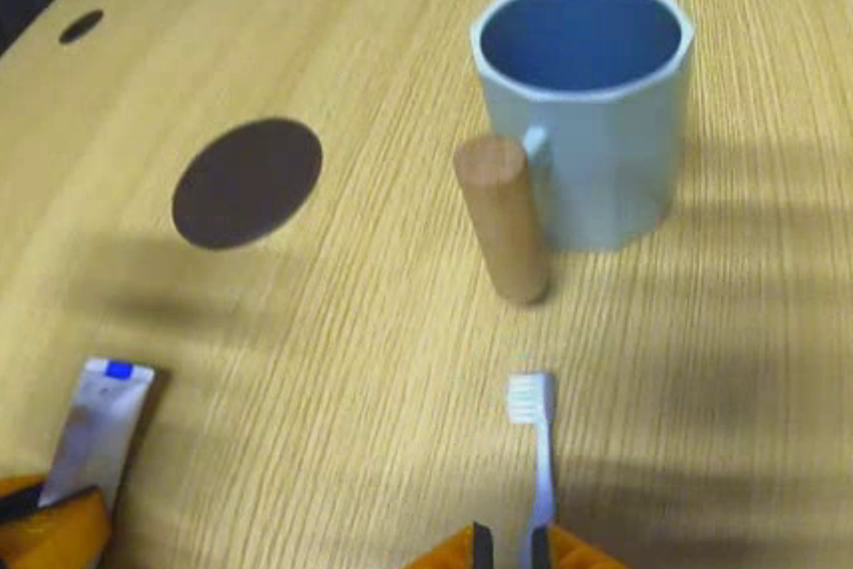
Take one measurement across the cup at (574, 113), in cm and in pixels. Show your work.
Actual span ≈ 6.8 cm
Endpoints: (488, 113), (684, 113)
Span in pixels = 684 − 488 = 196 px
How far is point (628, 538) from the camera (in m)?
0.205
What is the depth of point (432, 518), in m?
0.221
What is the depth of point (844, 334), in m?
0.231
